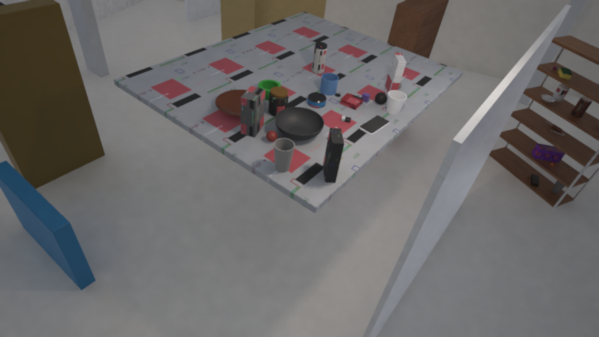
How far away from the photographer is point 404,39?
2.434 meters

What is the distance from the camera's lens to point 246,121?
145.7cm

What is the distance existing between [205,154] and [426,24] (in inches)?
66.33

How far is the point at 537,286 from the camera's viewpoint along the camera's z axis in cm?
212.8

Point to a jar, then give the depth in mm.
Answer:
(319, 57), 1880 mm

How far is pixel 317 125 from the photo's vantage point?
1.556m

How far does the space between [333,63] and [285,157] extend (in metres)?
0.938

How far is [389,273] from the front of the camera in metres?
2.092

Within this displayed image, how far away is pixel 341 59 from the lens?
2.100 metres

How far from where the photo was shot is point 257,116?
1.456 meters

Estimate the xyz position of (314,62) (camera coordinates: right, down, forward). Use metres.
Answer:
(0.075, -0.526, 1.906)

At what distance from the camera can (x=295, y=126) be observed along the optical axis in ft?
5.164

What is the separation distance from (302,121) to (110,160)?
1582 mm

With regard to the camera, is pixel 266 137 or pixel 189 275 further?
pixel 189 275

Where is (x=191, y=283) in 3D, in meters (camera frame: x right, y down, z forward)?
(-0.543, 0.576, 1.930)

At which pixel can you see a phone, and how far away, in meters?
(374, 125), 1.630 meters

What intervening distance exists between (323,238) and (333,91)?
34.68 inches

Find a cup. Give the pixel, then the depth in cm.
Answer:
(395, 101), 167.2 cm

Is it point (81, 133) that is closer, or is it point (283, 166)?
point (283, 166)

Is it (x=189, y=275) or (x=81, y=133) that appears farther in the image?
(x=81, y=133)
